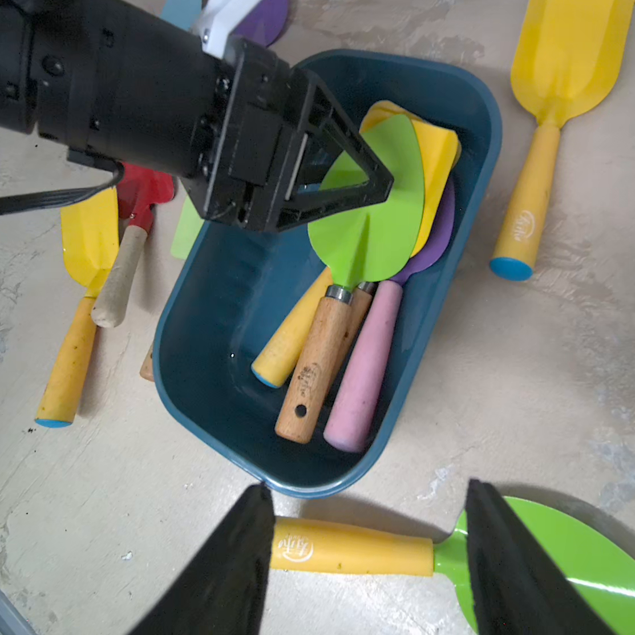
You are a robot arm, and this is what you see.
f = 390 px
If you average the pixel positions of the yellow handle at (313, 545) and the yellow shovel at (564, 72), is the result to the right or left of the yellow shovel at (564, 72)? left
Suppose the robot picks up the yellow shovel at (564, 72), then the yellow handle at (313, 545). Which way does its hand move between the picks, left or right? left
